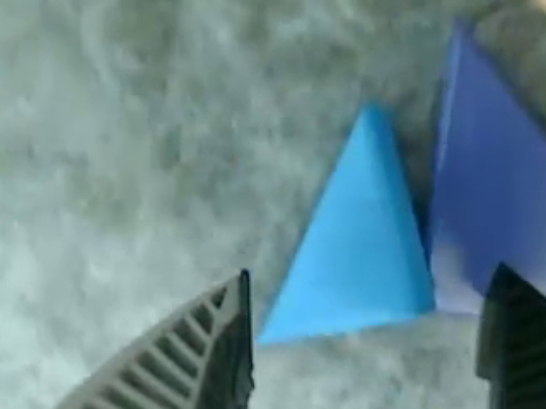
> For this image, determine the depth of the light blue triangle near (357,253).
129 millimeters
> Estimate the camera's range to the dark blue triangle near (522,215).
125 millimeters
> Checking: how far is the dark blue triangle near (522,215) from the light blue triangle near (357,253)?
28 millimeters
> How far off is pixel (391,256) from whoever took this picture?
127 millimeters
> Measure the straight-line distance from pixel (377,377) to pixel (449,329).
17 millimeters
